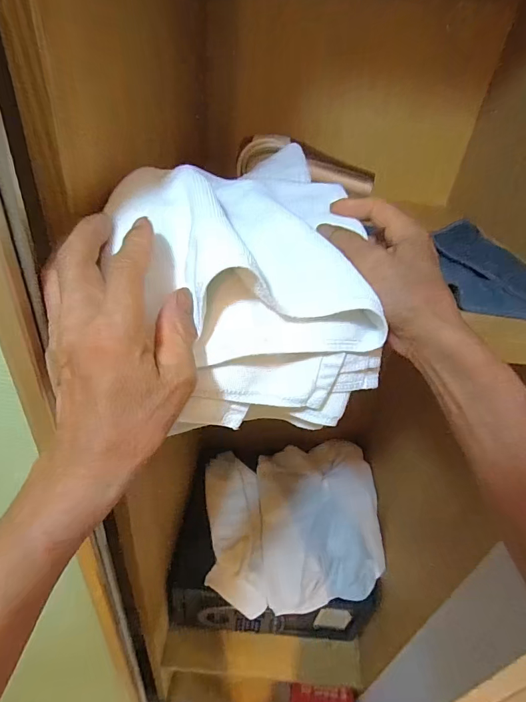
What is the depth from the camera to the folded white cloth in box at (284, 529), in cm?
86.3
